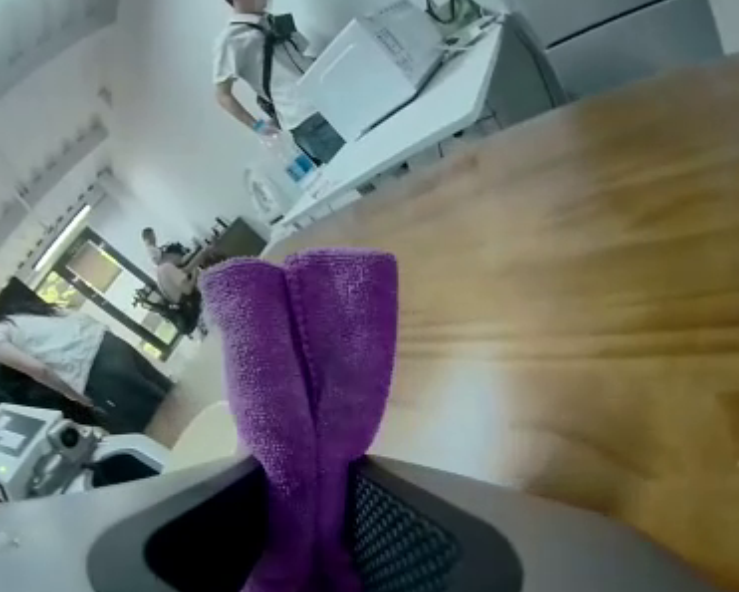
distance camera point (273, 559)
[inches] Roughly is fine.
Roughly 3 in
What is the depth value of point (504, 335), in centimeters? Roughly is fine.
Roughly 19 cm
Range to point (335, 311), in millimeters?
Roughly 94 mm
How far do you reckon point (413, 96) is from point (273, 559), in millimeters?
Roughly 943 mm
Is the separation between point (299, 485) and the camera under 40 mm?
No
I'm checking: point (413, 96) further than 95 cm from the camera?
No
